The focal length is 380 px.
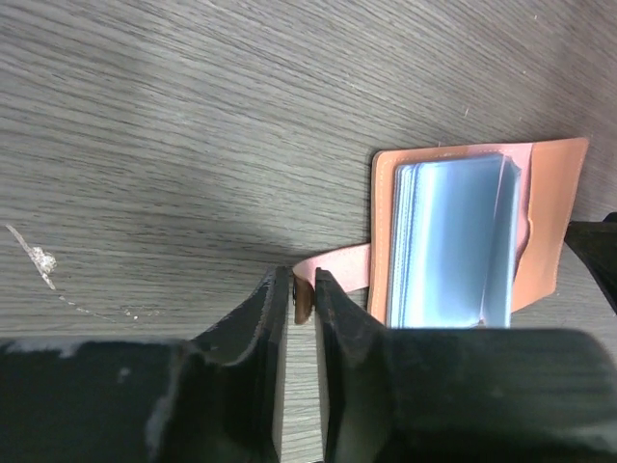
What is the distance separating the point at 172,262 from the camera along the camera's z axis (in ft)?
0.443

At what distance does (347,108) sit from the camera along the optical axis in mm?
152

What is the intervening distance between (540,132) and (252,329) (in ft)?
0.689

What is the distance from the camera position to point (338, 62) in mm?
145

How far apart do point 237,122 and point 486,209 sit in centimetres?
12.9

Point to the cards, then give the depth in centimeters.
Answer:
(453, 241), 18.3 centimeters

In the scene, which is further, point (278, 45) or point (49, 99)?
point (278, 45)

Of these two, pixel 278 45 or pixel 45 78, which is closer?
pixel 45 78

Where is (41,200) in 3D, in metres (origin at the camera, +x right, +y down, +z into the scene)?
(-0.080, -0.010, 0.111)

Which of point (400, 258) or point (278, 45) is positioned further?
point (400, 258)

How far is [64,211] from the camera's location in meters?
0.115

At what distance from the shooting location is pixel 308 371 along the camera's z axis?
0.180 meters

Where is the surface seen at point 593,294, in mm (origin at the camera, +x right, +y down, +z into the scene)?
(231, 50, 305)

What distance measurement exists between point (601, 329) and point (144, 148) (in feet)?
1.283

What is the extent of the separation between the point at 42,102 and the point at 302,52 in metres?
0.084

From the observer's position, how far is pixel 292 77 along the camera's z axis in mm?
138

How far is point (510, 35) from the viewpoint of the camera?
18.4 cm

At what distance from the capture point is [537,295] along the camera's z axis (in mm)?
251

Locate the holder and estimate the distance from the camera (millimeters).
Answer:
(545, 222), 229 millimeters
